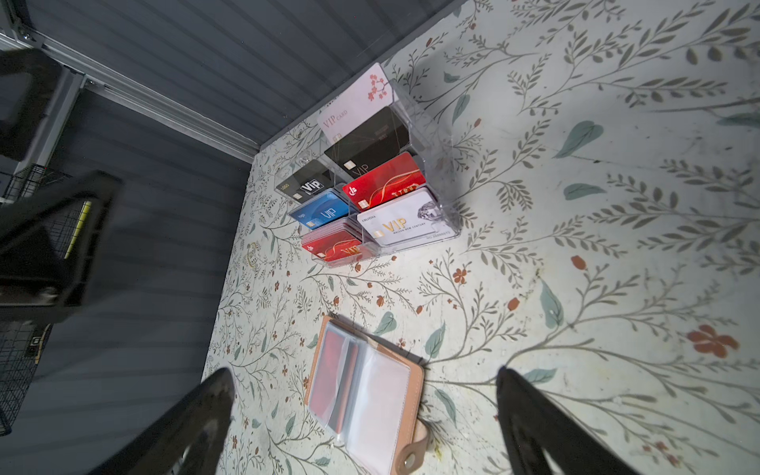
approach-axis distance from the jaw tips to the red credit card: 14.4 centimeters
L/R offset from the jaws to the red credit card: left 3.3 centimeters
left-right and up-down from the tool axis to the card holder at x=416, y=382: right 4.6 centimeters, down 12.9 centimeters
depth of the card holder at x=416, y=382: 23.4 centimeters
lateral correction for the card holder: right
